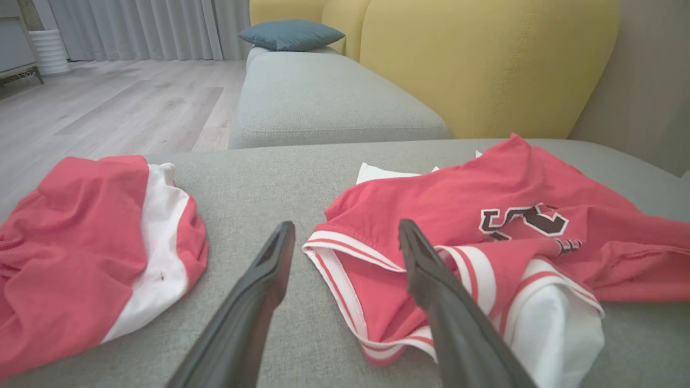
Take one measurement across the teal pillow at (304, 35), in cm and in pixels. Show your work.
Actual size: about 63.9 cm
Opposite edges: (239, 35), (344, 35)
Apparent size = 344 - 239 = 105 px
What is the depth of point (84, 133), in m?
1.263
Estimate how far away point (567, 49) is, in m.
0.545
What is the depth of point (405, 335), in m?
0.158
